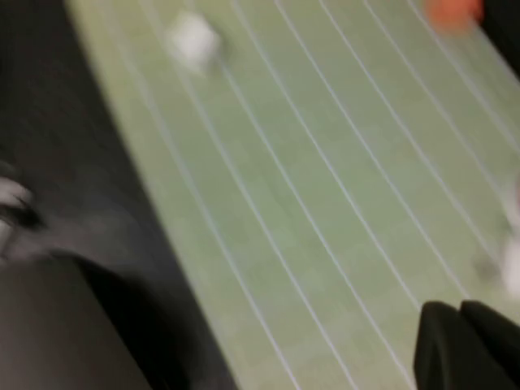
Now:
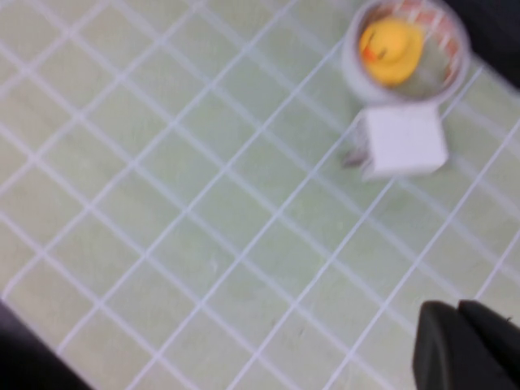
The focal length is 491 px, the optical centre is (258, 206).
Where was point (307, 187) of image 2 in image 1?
[441, 280]
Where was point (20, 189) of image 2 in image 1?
[230, 211]
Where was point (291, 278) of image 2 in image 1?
[404, 348]
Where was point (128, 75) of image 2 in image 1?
[329, 150]
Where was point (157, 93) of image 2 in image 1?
[345, 169]
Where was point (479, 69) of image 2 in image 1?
out of view
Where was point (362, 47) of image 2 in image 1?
out of view
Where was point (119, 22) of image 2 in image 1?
[335, 107]
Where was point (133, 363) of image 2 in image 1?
[267, 364]
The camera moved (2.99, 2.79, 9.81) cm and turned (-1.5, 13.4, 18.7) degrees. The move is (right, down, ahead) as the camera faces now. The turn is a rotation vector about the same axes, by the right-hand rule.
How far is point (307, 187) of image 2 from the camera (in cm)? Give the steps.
Same point in image 1: (441, 280)
Lens distortion: small
With the camera's turn undone = (441, 280) rotated by (1.5, -13.4, -18.7) degrees = (331, 222)
Shift in y = 222 - 187 = 35 px
Pixels from centre = 222 - 206 = 16 px
Depth = (focal length × move down - pixels from centre × move ahead) / shift = (491 × 2.79 - 16 × 9.81) / 35 = (1369.89 - 156.96) / 35 = 1212.93 / 35 = 34.7 cm
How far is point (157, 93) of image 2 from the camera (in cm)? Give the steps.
Same point in image 1: (345, 169)
Lens distortion: small
With the camera's turn undone = (345, 169) rotated by (1.5, -13.4, -18.7) degrees = (213, 149)
Shift in x = 213 - 157 = 56 px
Pixels from centre = 213 - 258 = -45 px
Depth = (focal length × move right - pixels from centre × move ahead) / shift = (491 × 2.99 - (-45) × 9.81) / 56 = (1468.09 - (-441.45)) / 56 = 1909.54 / 56 = 34.1 cm
